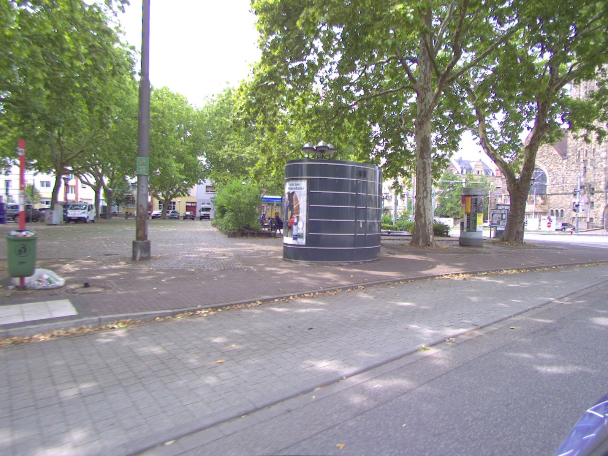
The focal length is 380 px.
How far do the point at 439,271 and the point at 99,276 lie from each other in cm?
829

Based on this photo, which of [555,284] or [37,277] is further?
[555,284]

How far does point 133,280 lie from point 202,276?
134 centimetres

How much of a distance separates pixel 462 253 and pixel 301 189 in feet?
24.9

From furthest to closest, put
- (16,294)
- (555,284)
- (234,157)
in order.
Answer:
(234,157), (555,284), (16,294)

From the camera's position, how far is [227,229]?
19.8 meters

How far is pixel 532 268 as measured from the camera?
12080 millimetres

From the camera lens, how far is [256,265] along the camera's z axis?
31.9 ft

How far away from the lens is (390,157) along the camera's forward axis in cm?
2256

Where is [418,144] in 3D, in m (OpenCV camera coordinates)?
(4.93, -3.47, 16.26)

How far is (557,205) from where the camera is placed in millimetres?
73206

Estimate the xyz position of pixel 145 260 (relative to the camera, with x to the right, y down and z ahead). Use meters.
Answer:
(-4.12, 0.81, 9.75)

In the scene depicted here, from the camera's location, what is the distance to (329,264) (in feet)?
33.1

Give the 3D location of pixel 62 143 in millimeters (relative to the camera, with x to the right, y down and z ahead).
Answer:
(-23877, -8085, 36786)

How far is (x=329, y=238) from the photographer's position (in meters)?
10.2

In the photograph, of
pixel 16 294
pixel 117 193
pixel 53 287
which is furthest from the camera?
pixel 117 193

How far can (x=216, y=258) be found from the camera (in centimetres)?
1062

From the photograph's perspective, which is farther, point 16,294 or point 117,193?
point 117,193

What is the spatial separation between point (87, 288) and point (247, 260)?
14.7 feet

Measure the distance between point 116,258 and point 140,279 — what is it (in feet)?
10.2

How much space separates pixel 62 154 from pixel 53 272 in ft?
118

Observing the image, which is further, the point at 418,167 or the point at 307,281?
the point at 418,167

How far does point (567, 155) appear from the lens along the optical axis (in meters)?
71.3
